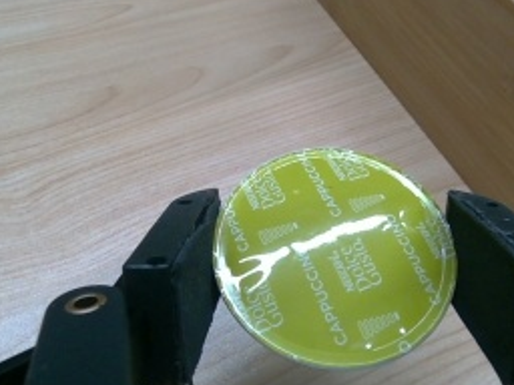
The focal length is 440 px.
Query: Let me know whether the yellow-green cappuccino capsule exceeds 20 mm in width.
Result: Yes
